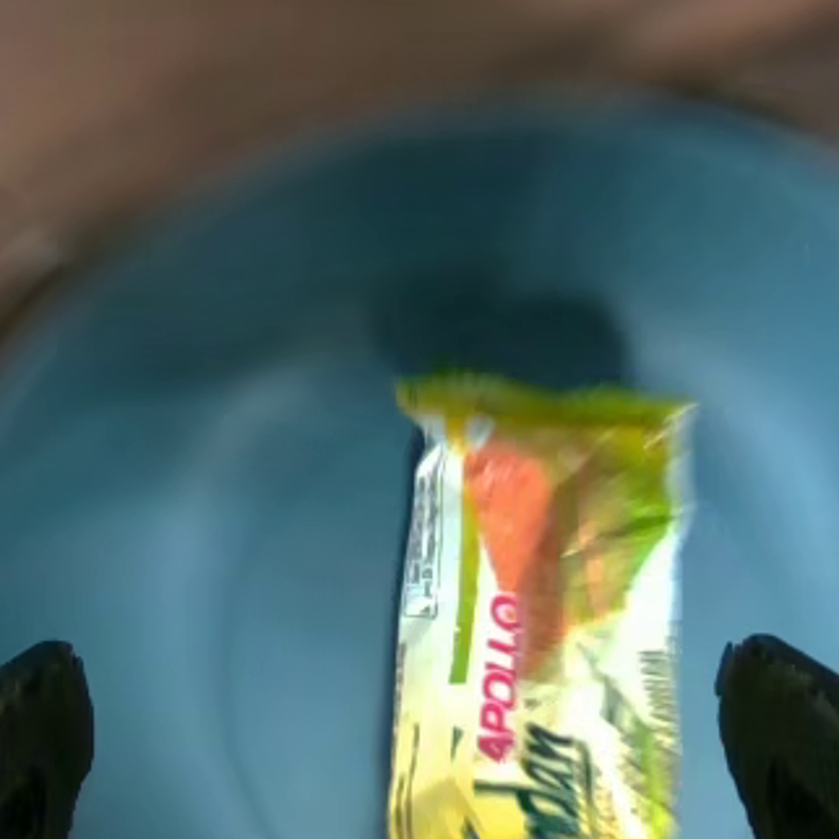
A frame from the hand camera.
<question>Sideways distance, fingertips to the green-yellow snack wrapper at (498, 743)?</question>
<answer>Right: 0.8 in</answer>
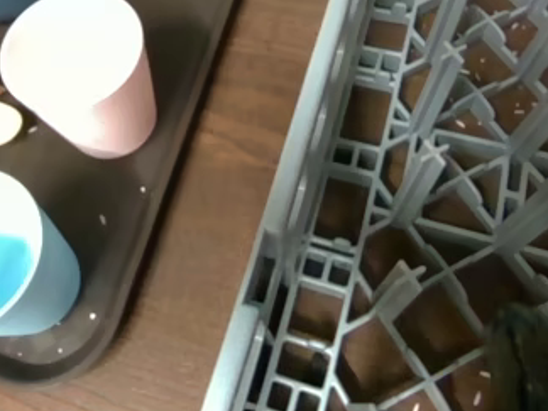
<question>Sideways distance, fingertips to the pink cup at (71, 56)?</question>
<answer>Left: 3.2 in</answer>
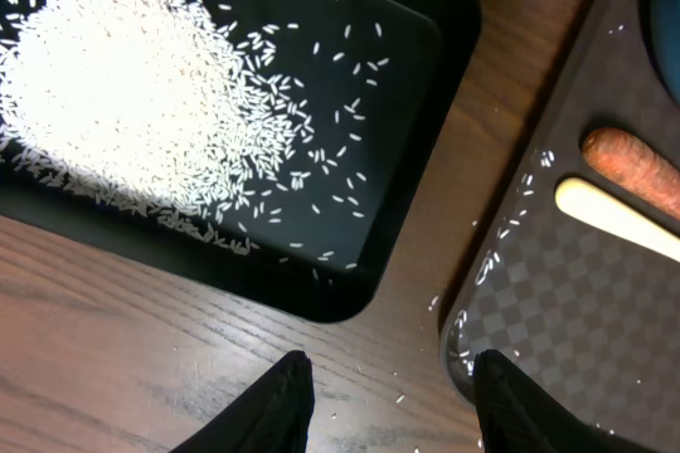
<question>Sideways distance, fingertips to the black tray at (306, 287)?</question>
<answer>Left: 1.9 in</answer>
